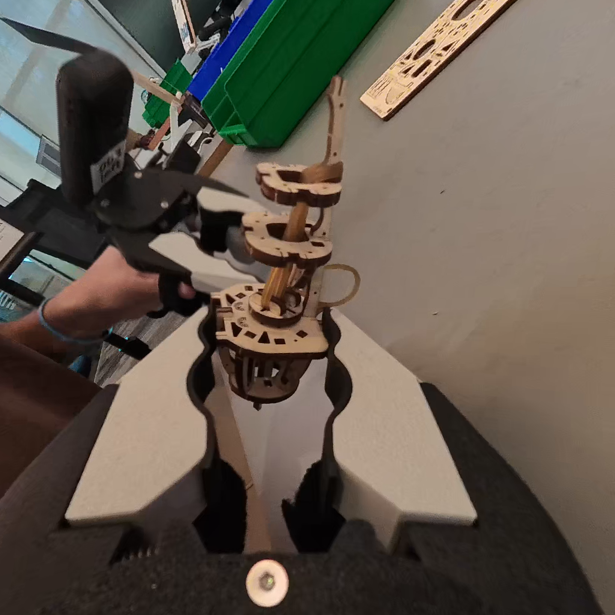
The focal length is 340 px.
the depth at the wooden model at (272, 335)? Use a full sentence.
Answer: The camera sees the wooden model at (272, 335) at a depth of 0.120 meters.
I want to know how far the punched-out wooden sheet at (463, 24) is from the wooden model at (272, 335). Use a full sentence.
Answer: Taking depth into account, the punched-out wooden sheet at (463, 24) and the wooden model at (272, 335) are 0.339 meters apart.
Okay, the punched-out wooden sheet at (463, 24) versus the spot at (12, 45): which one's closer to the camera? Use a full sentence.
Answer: Looking at the punched-out wooden sheet at (463, 24) and the spot at (12, 45), the camera sits closer to the punched-out wooden sheet at (463, 24).
